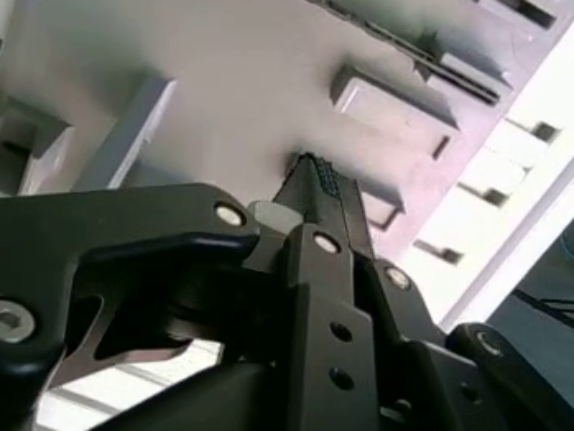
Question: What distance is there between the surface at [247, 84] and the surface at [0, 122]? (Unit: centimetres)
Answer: I'd say 11.1 cm.

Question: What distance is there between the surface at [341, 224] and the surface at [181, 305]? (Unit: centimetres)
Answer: I'd say 4.2 cm.

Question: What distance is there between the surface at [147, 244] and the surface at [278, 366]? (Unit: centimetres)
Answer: I'd say 2.8 cm.

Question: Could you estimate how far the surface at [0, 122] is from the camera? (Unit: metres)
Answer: Its depth is about 0.286 m.

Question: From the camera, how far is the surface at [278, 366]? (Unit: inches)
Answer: Around 3.6 in.

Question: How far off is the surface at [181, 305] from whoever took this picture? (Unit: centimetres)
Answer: Roughly 11.8 cm from the viewpoint.

